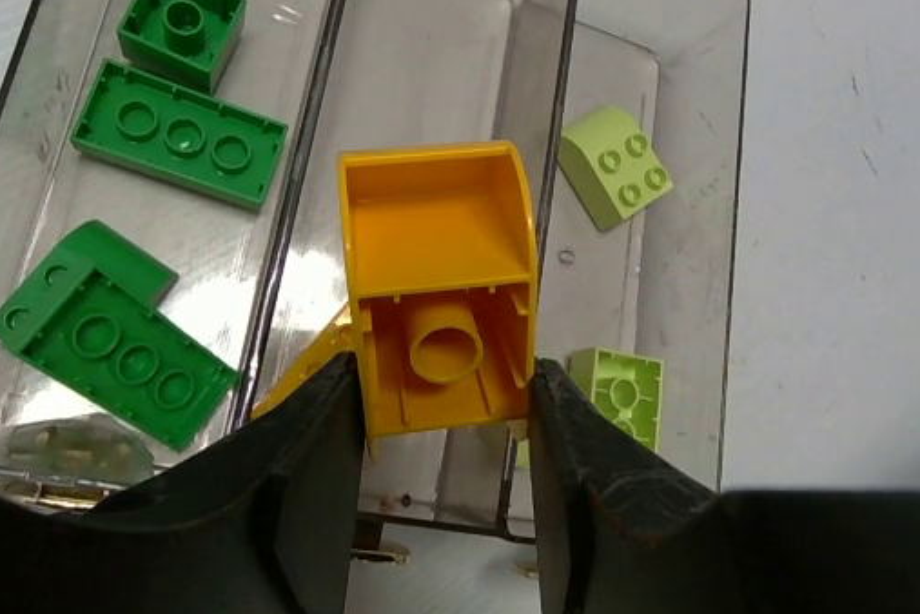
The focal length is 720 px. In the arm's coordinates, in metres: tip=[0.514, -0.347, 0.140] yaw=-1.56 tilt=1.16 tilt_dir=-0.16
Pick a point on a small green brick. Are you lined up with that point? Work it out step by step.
Small green brick: pixel (616, 173)
Spot straight below the gripper: (448, 374)
Error right in the picture ≈ 0.104 m
Error up in the picture ≈ 0.101 m
Picture right, in the arm's axes = (cos(yaw), sin(yaw)) = (cos(-1.56), sin(-1.56)) = (0.011, -1.000)
Picture up, in the arm's axes = (-sin(yaw), cos(yaw)) = (1.000, 0.011)
Move = error right · picture right + error up · picture up = 0.104 · (0.011, -1.000) + 0.101 · (1.000, 0.011) = (0.102, -0.103) m
New position = tip + move = (0.514, -0.347) + (0.102, -0.103) = (0.616, -0.450) m
Distance to move = √(0.102² + (-0.103)²) = 0.145 m
Lined up (within 0.02 m)? 0.145 ≥ 0.02, so no
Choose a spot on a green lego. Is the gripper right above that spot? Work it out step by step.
Green lego: pixel (147, 124)
Spot straight below the gripper: (448, 374)
Error right in the picture ≈ -0.075 m
Error up in the picture ≈ 0.095 m
Picture right, in the arm's axes = (cos(yaw), sin(yaw)) = (cos(-1.56), sin(-1.56)) = (0.011, -1.000)
Picture up, in the arm's axes = (-sin(yaw), cos(yaw)) = (1.000, 0.011)
Move = error right · picture right + error up · picture up = -0.075 · (0.011, -1.000) + 0.095 · (1.000, 0.011) = (0.094, 0.076) m
New position = tip + move = (0.514, -0.347) + (0.094, 0.076) = (0.608, -0.271) m
Distance to move = √(0.094² + 0.076²) = 0.121 m
Lined up (within 0.02 m)? 0.121 ≥ 0.02, so no
